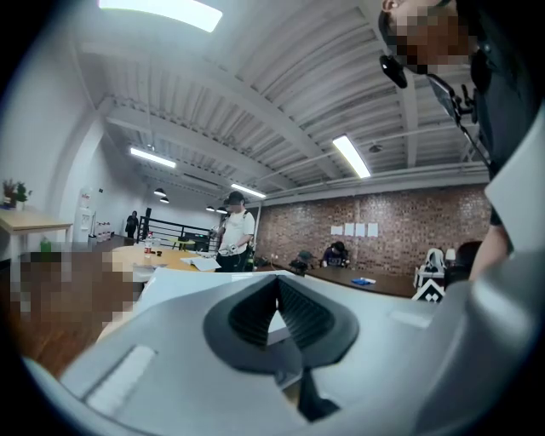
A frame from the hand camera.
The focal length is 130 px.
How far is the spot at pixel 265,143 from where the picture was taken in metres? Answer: ~2.50 metres.
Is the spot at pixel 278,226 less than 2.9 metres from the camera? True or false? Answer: False.
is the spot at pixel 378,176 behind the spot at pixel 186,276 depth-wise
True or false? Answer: True.
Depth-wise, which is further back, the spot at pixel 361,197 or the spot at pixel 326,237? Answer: The spot at pixel 326,237.
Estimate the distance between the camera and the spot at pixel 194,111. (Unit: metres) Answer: ~1.67 metres.
